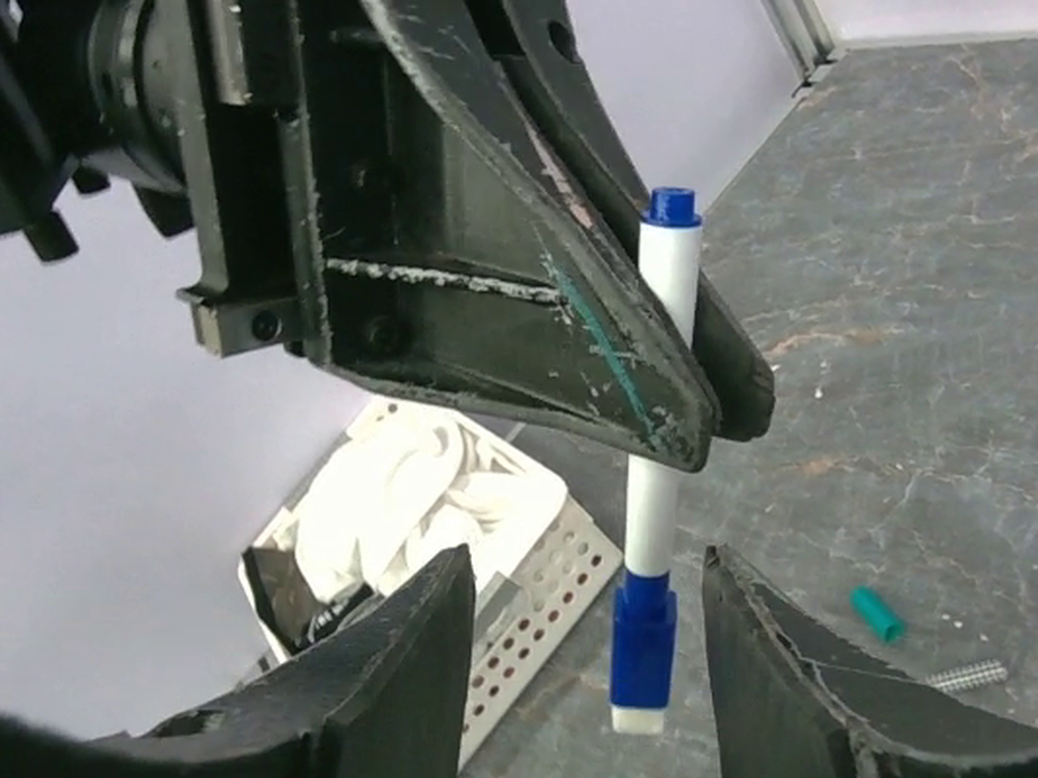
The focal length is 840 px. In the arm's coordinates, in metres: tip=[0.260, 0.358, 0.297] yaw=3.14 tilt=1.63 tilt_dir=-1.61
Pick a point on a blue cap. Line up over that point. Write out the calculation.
Blue cap: pixel (672, 214)
Spot straight below the gripper: (645, 612)
Offset right in the image ≈ 0.040 m
Offset up in the image ≈ 0.031 m
Image right, in the arm's axes = (cos(yaw), sin(yaw)) = (cos(3.14), sin(3.14)) = (-1.000, 0.002)
Image up, in the arm's axes = (-sin(yaw), cos(yaw)) = (-0.002, -1.000)
Move = offset right × image right + offset up × image up = 0.040 × (-1.000, 0.002) + 0.031 × (-0.002, -1.000) = (-0.040, -0.031) m
Target = tip + move = (0.260, 0.358) + (-0.040, -0.031) = (0.220, 0.327) m
Distance to move = √((-0.040)² + (-0.031)²) = 0.051 m
Lined up already (within 0.02 m)? 0.051 ≥ 0.02, so no
